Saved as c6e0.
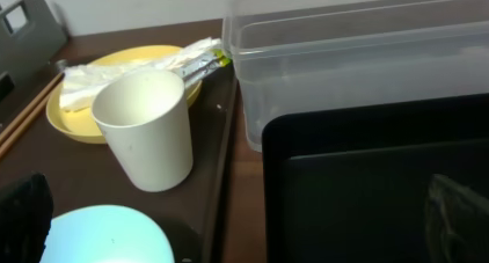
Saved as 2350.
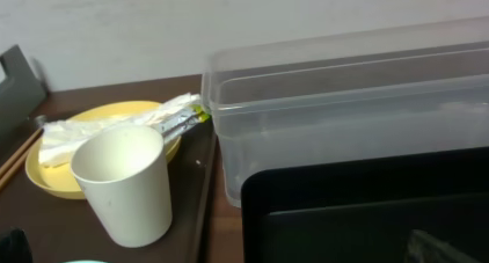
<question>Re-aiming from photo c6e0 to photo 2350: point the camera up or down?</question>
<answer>up</answer>
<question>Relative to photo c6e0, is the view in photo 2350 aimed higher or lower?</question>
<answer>higher</answer>
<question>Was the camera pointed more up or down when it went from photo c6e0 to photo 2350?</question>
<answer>up</answer>
